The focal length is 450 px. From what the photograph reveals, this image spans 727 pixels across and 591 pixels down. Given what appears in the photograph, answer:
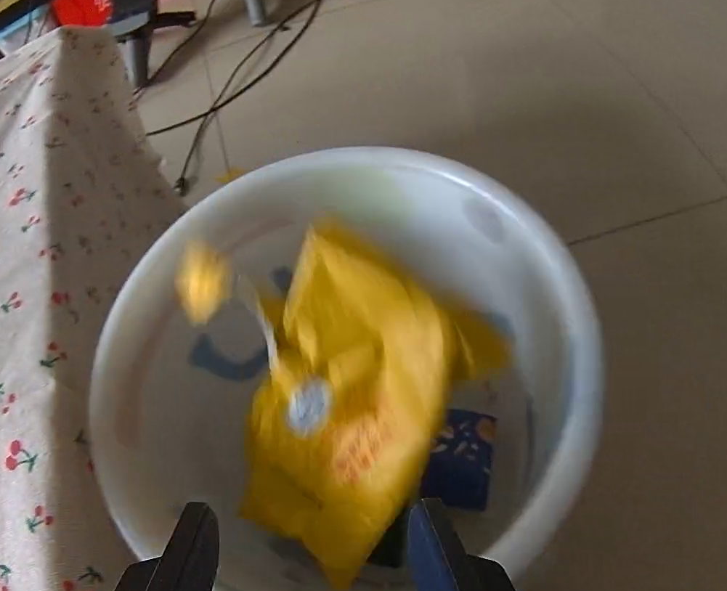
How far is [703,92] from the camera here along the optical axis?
0.648 metres

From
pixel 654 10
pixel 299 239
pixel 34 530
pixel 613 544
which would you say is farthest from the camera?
pixel 654 10

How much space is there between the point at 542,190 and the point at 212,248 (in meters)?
0.455

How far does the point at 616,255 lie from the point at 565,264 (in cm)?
40.4

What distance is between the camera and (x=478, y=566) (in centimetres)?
8.2

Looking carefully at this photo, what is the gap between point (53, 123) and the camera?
27.3 centimetres

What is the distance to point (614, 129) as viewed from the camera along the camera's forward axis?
61.3 cm

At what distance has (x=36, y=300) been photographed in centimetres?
19.9

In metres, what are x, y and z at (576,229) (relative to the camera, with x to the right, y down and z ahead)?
(0.236, -0.078, 0.540)

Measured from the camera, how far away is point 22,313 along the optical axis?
197 millimetres

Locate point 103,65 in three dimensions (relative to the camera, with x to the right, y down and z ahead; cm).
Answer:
(-21.2, -20.3, 37.0)

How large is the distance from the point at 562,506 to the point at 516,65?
0.707m

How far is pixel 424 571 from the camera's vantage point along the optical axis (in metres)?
0.090

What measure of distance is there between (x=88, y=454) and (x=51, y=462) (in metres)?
0.015

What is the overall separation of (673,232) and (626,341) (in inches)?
6.57

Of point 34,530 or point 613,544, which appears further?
point 613,544

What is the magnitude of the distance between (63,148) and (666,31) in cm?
95.2

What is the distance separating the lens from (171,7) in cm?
93.8

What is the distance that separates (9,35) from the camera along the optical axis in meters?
0.855

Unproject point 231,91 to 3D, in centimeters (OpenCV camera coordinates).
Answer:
(-19.2, -31.7, 73.2)

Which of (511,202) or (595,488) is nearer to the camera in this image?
(511,202)

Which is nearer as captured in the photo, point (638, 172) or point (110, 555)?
point (110, 555)

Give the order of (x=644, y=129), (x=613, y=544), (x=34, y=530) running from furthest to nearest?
1. (x=644, y=129)
2. (x=613, y=544)
3. (x=34, y=530)
